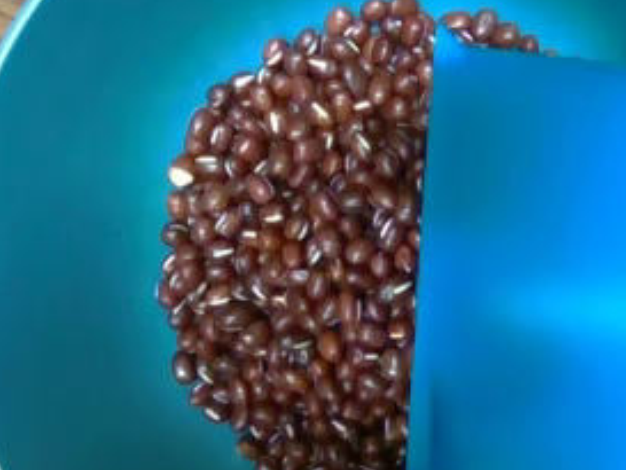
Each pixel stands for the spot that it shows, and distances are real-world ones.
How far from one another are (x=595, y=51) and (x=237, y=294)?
10.2 centimetres

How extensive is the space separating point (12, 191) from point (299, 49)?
2.79 inches

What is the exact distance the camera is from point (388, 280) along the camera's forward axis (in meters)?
0.172

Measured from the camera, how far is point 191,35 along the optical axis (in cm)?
17.3

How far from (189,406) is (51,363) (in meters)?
0.039

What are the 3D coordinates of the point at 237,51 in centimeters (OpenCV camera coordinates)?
(-1.7, -4.3, 18.2)

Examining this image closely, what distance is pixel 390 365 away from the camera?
174mm

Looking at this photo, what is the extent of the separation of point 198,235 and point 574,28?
101 mm

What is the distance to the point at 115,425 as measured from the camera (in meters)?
0.173

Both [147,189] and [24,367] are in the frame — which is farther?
[147,189]

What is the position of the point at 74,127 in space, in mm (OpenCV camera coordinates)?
(-48, -22, 165)

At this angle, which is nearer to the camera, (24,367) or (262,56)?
(24,367)

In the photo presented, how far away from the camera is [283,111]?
0.182 meters

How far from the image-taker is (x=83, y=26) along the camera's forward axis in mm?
152

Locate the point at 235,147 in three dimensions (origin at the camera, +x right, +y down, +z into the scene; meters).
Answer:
(-0.018, -0.020, 0.183)

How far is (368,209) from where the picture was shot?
0.174m

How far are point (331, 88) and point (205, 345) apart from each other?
7.0 centimetres

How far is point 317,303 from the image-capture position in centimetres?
17.8

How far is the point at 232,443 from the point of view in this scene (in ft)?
0.626

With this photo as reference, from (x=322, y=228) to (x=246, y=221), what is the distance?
19 mm
